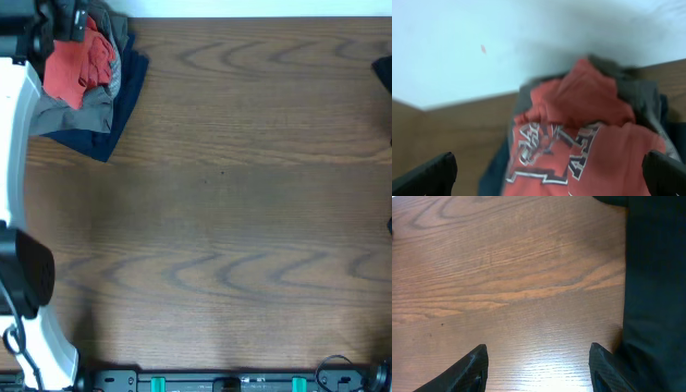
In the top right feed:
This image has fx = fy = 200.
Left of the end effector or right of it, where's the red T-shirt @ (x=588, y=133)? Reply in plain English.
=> I'd say right.
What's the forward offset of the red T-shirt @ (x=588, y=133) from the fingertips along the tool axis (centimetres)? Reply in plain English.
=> The red T-shirt @ (x=588, y=133) is 11.0 cm ahead.
